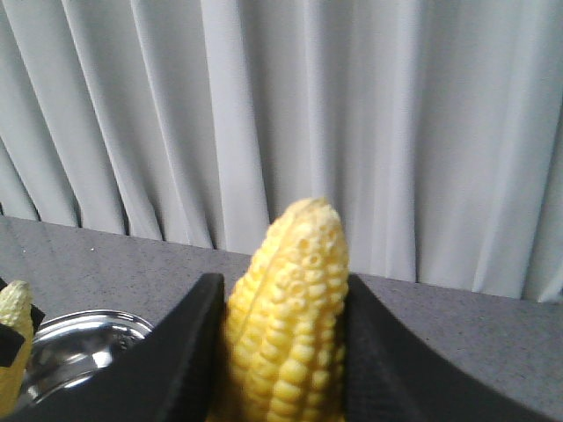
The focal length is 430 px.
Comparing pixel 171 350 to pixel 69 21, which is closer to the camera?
pixel 171 350

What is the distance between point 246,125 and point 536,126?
392 millimetres

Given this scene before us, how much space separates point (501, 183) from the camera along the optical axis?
1.939ft

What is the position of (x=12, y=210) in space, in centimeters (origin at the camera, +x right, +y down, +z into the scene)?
(-63.7, 3.0, 103.3)

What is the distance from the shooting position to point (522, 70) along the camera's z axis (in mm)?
521

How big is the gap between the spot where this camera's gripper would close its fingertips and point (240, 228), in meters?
0.686

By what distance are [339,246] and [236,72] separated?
0.577m

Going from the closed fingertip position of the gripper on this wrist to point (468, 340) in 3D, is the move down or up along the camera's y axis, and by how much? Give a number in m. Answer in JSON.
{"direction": "down", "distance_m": 0.168}

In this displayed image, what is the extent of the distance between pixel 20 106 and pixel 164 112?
330 mm

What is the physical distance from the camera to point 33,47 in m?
0.740

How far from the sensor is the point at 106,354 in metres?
0.547

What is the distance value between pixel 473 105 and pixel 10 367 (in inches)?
22.42

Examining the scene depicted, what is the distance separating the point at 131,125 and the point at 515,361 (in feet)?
2.321

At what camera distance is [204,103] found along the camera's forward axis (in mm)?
723

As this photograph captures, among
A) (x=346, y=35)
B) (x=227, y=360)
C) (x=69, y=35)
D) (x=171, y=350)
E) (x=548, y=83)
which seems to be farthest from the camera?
(x=69, y=35)

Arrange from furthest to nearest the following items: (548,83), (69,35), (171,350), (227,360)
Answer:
(69,35) → (548,83) → (227,360) → (171,350)

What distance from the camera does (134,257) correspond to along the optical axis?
2.830 feet

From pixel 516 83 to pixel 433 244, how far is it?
10.51 inches

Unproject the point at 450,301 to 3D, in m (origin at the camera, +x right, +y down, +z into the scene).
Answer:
(0.258, 0.160, 0.677)

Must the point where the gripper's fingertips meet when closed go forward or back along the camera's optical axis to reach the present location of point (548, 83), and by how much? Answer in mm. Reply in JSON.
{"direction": "forward", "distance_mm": 394}

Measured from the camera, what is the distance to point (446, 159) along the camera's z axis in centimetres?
62.6

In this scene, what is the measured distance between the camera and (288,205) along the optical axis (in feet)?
2.529

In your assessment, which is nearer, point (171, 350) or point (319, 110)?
point (171, 350)

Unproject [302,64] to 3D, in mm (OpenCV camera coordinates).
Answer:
(28, -195, 636)

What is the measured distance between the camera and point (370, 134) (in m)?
0.660

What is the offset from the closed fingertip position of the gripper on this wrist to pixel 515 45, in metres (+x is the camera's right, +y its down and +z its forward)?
(0.274, -0.211, 0.401)
